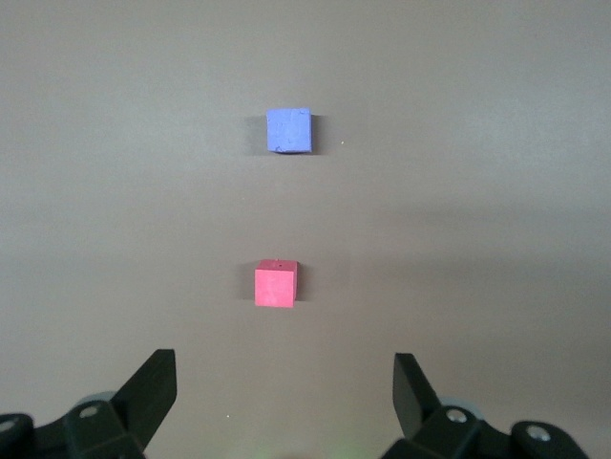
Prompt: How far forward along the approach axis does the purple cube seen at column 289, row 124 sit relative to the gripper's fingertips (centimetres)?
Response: 38.4 centimetres.

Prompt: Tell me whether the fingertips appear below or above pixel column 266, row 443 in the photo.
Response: Above.

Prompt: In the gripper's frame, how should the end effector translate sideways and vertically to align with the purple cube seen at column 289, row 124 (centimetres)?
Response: Left: 1.7 centimetres, up: 18.5 centimetres.

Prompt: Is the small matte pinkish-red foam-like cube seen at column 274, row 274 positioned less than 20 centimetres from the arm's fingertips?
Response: No.

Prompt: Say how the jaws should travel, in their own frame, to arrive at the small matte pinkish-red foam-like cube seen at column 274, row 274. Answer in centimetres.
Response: Left: 4.3 centimetres, down: 3.7 centimetres, forward: 40.3 centimetres.

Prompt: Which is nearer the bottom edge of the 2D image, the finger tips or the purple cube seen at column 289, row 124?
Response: The finger tips.

